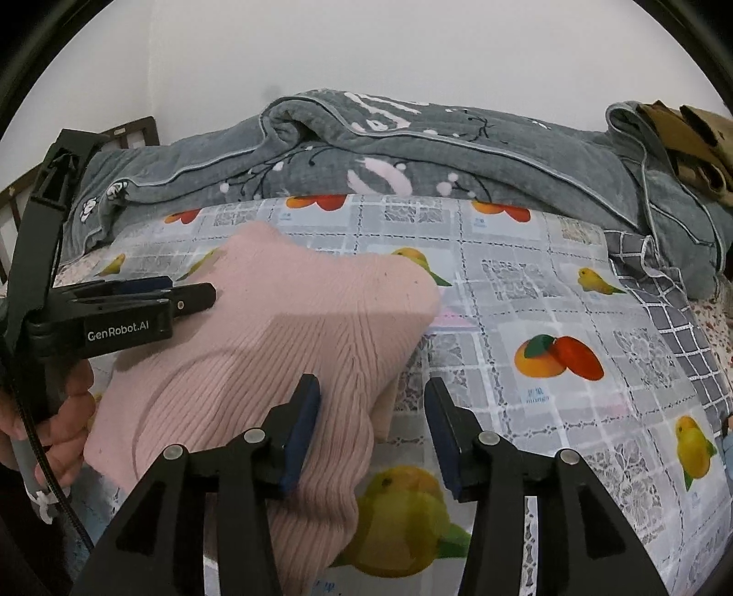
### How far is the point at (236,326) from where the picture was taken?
around 15.0cm

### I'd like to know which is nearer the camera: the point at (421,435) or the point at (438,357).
the point at (421,435)

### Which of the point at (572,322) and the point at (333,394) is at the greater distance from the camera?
the point at (572,322)

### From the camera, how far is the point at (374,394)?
around 12.3cm

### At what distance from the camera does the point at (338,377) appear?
around 12.6cm

